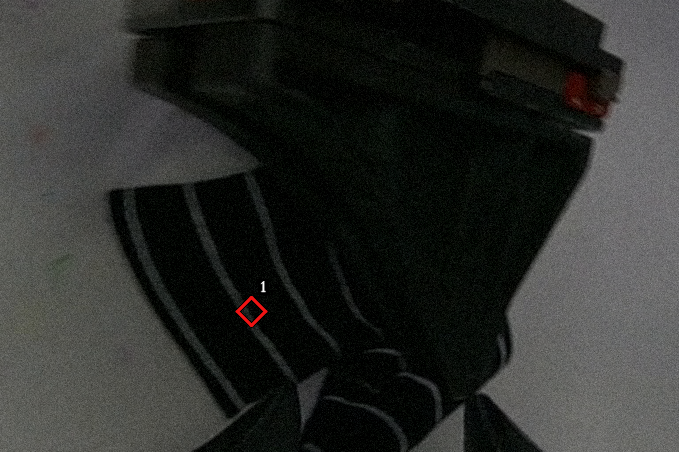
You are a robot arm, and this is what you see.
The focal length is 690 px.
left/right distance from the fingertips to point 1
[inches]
left: 1.6 in

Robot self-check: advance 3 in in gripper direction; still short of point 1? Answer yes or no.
no

